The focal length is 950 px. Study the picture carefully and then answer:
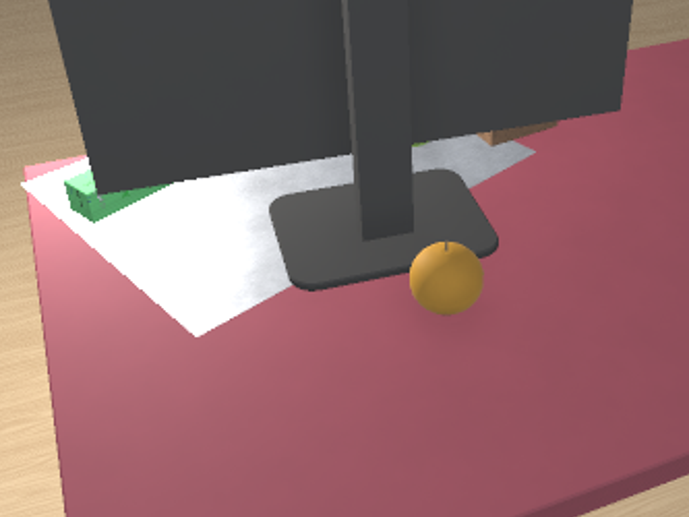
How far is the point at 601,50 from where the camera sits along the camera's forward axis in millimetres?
945

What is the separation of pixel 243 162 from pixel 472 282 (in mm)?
252

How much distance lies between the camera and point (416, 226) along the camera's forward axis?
100.1 cm

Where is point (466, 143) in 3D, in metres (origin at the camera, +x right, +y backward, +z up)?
(0.150, -1.152, 0.141)

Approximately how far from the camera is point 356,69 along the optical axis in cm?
86.9

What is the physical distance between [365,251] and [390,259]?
3.0 centimetres

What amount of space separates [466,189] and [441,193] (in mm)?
29

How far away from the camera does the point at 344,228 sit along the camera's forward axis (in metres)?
1.006

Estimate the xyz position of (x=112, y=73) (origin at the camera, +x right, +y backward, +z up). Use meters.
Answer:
(-0.200, -0.851, 0.162)

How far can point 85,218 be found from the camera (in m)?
1.067

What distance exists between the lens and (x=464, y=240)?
97.5cm

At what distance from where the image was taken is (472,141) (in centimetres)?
115.5

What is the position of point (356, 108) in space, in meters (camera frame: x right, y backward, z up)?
(0.012, -0.893, 0.141)

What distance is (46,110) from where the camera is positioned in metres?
2.766

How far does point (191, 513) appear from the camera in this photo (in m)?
0.740
